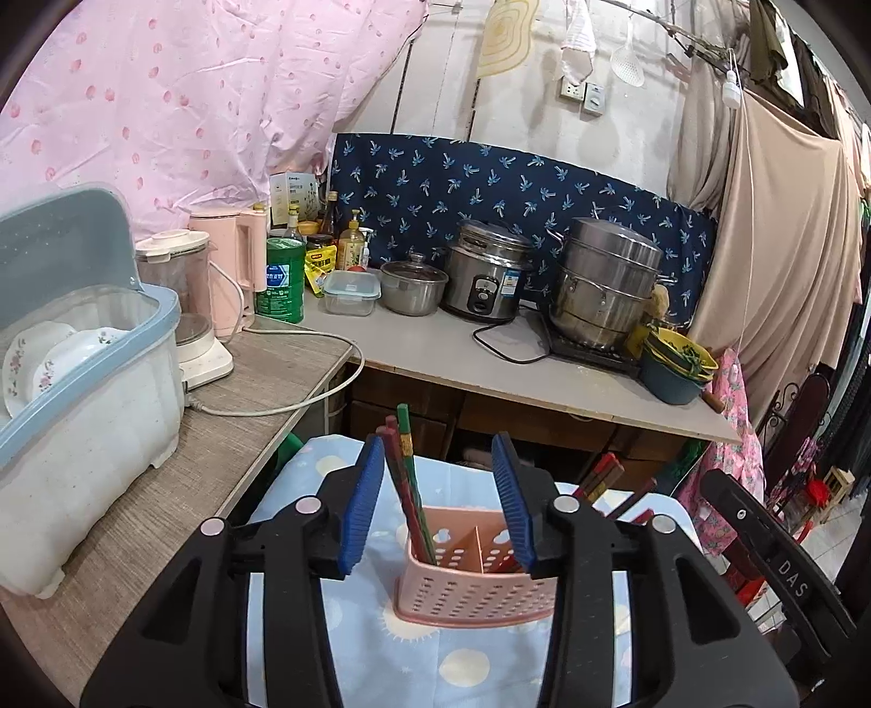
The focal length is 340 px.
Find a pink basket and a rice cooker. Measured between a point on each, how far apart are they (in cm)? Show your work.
Pink basket: at (464, 596), depth: about 23.2 cm
Rice cooker: at (488, 266), depth: about 85.7 cm
Difference across the image: about 45.1 cm
Depth difference = 85.7 - 23.2 = 62.5 cm
Total distance = sqrt(difference across the image^2 + depth difference^2) = sqrt(45.1^2 + 62.5^2) = 77.1 cm
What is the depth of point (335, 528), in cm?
7.1
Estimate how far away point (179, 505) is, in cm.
25.6
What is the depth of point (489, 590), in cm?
22.2
